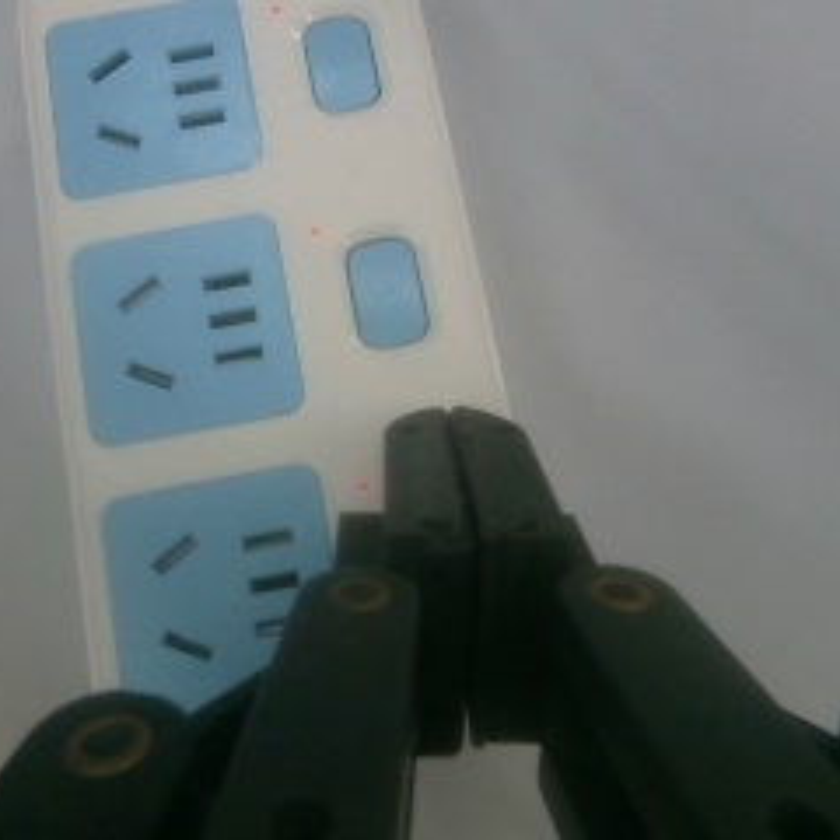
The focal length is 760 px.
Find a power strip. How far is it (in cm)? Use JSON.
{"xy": [264, 292], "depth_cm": 12.2}
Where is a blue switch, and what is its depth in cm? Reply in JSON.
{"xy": [390, 306], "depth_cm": 12.2}
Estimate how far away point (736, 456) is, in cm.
14.6
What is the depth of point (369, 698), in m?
0.058
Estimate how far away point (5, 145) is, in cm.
16.0
